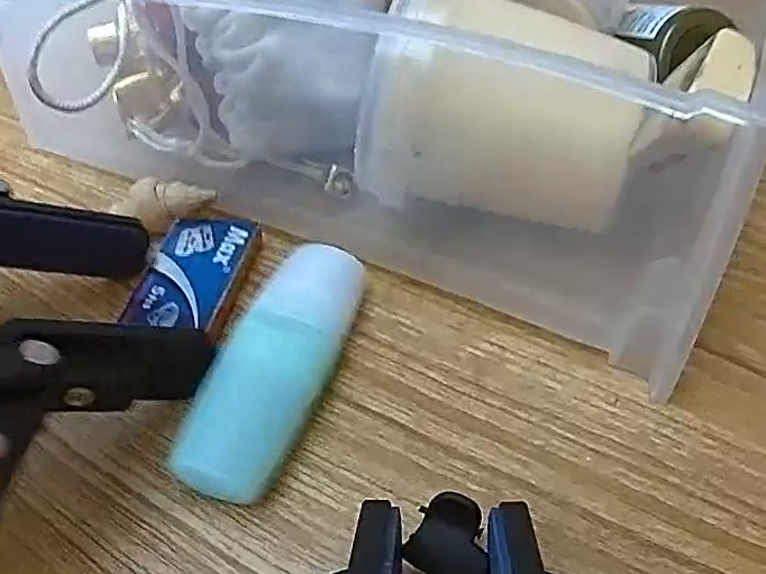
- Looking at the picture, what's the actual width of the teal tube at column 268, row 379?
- 27 mm
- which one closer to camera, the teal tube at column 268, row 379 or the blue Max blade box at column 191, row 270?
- The teal tube
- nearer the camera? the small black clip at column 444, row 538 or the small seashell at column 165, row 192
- The small black clip
